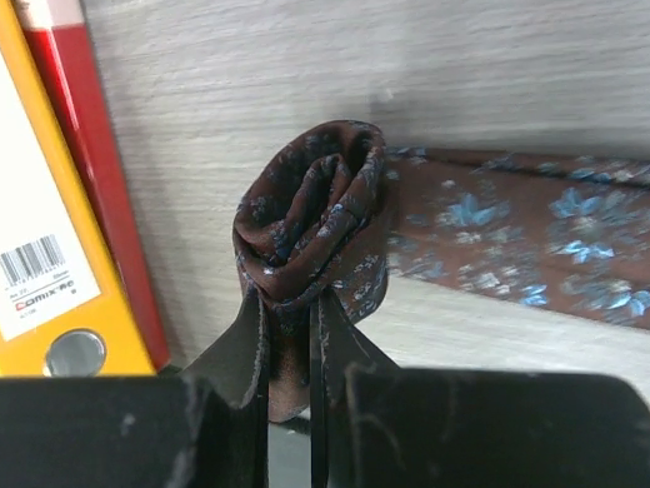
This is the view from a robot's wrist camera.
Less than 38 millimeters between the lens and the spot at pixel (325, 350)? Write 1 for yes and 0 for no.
0

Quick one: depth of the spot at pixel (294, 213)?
Around 136 millimeters

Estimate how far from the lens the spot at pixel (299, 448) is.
Around 309 millimeters

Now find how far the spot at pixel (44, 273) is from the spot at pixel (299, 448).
Around 183 millimeters

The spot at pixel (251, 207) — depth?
Around 143 millimeters

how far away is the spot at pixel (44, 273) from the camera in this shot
Around 228 millimeters

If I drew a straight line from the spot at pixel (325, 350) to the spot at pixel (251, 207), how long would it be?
Around 62 millimeters

